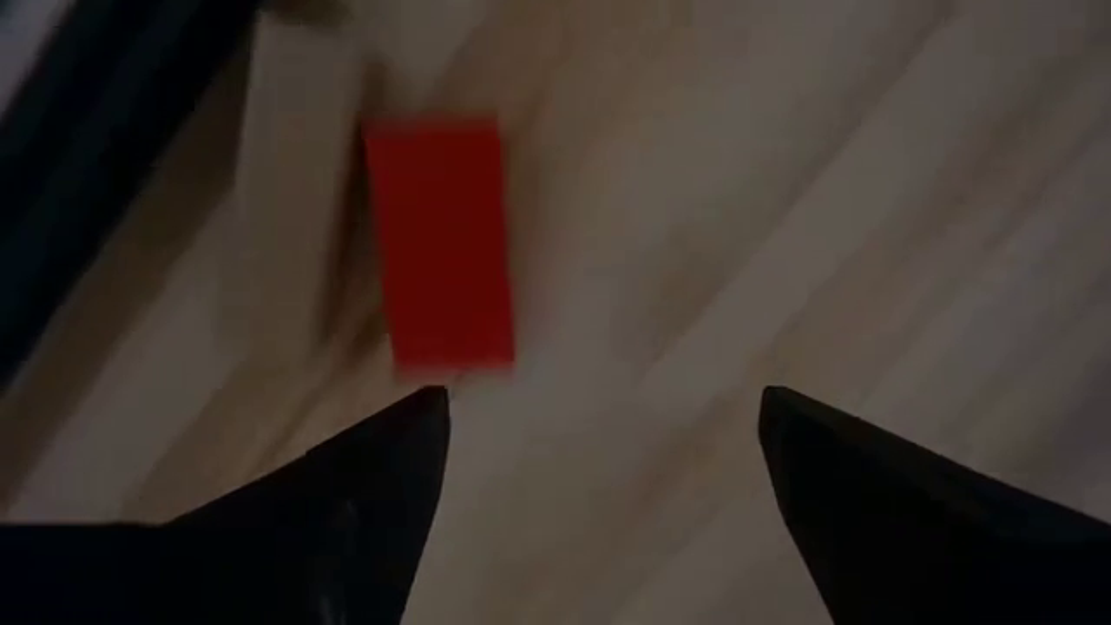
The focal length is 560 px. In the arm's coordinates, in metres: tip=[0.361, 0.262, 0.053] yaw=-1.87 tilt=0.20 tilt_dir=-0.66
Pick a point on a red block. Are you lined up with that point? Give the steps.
Red block: at (441, 243)
Where the gripper would land: (584, 358)
Error right in the picture ≈ -0.035 m
Error up in the picture ≈ 0.033 m
Picture right, in the arm's axes = (cos(yaw), sin(yaw)) = (cos(-1.87), sin(-1.87)) = (-0.295, -0.956)
Picture up, in the arm's axes = (-sin(yaw), cos(yaw)) = (0.956, -0.295)
Move = error right × picture right + error up × picture up = -0.035 × (-0.295, -0.956) + 0.033 × (0.956, -0.295) = (0.042, 0.024) m
Goal = tip + move = (0.361, 0.262) + (0.042, 0.024) = (0.403, 0.286) m
Distance to move = √(0.042² + 0.024²) = 0.048 m
Lined up (within 0.02 m)? 0.048 ≥ 0.02, so no
